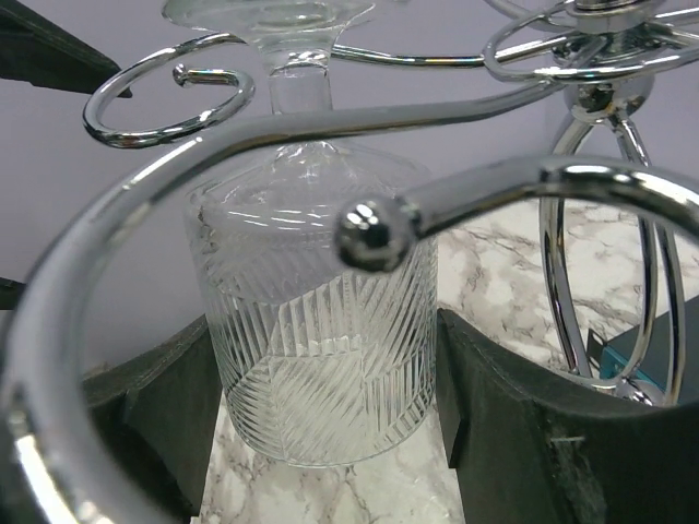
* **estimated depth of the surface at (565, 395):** 0.074 m
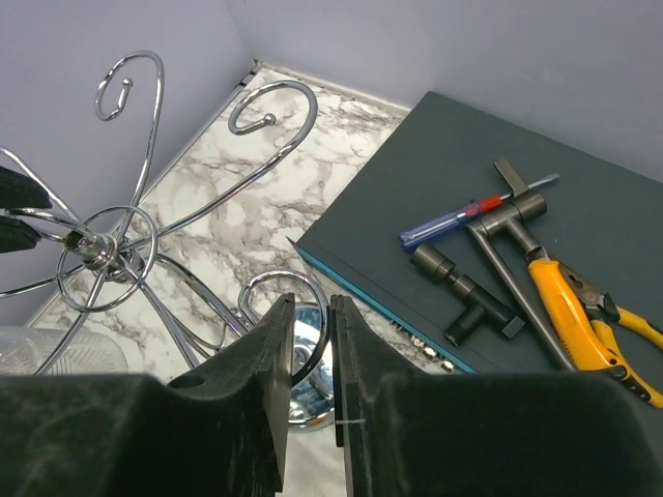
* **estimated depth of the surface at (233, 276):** 0.555 m
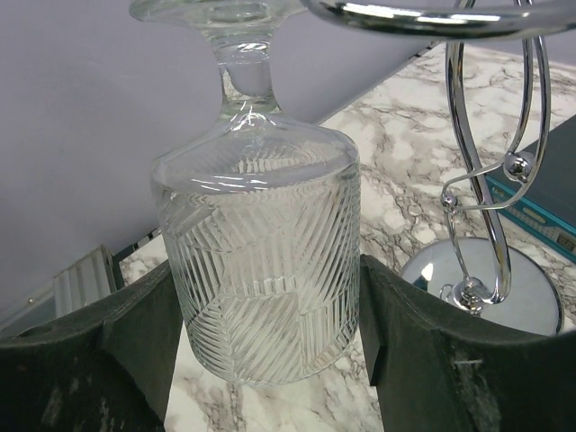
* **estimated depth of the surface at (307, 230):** 0.095 m
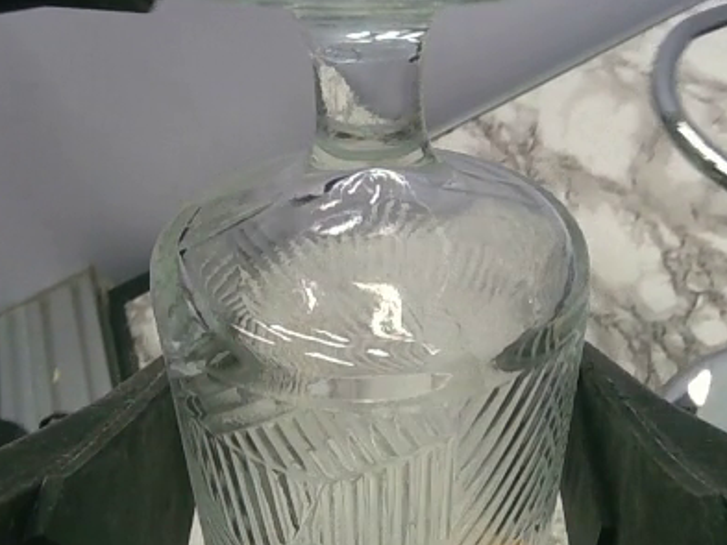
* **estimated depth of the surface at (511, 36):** 0.673 m
